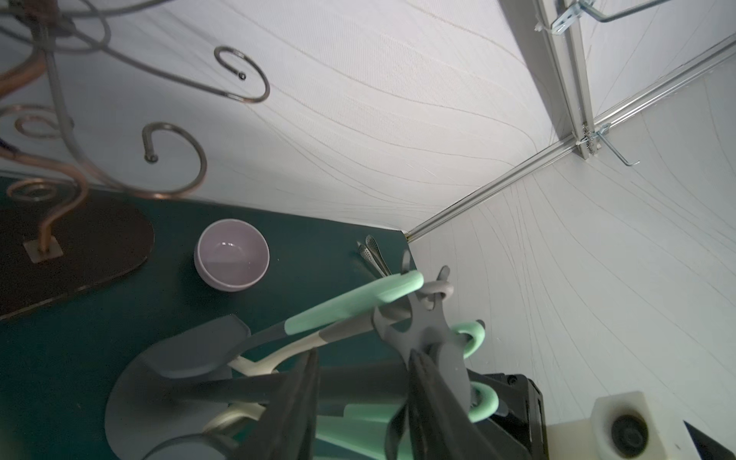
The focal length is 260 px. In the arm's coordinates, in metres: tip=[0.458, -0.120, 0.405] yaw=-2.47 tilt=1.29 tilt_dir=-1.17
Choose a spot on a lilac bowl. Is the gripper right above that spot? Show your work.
Lilac bowl: at (231, 251)
Spot straight below the gripper: (150, 432)
Error right in the image ≈ 0.008 m
Error up in the image ≈ 0.239 m
Image right, in the arm's axes = (cos(yaw), sin(yaw)) = (cos(-2.47), sin(-2.47)) = (-0.783, -0.622)
Image up, in the arm's axes = (-sin(yaw), cos(yaw)) = (0.622, -0.783)
Move = error right · image right + error up · image up = 0.008 · (-0.783, -0.622) + 0.239 · (0.622, -0.783) = (0.142, -0.192) m
Target = tip + move = (0.458, -0.120) + (0.142, -0.192) = (0.600, -0.312) m
Distance to move = √(0.142² + (-0.192)²) = 0.239 m
Lined up (within 0.02 m)? 0.239 ≥ 0.02, so no
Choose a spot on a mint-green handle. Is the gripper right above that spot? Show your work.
Mint-green handle: at (471, 328)
Spot straight below the gripper: (150, 432)
Error right in the image ≈ 0.064 m
Error up in the image ≈ 0.026 m
Image right, in the arm's axes = (cos(yaw), sin(yaw)) = (cos(-2.47), sin(-2.47)) = (-0.783, -0.622)
Image up, in the arm's axes = (-sin(yaw), cos(yaw)) = (0.622, -0.783)
Move = error right · image right + error up · image up = 0.064 · (-0.783, -0.622) + 0.026 · (0.622, -0.783) = (-0.034, -0.060) m
Target = tip + move = (0.458, -0.120) + (-0.034, -0.060) = (0.424, -0.180) m
Distance to move = √((-0.034)² + (-0.060)²) = 0.069 m
Lined up (within 0.02 m)? 0.069 ≥ 0.02, so no
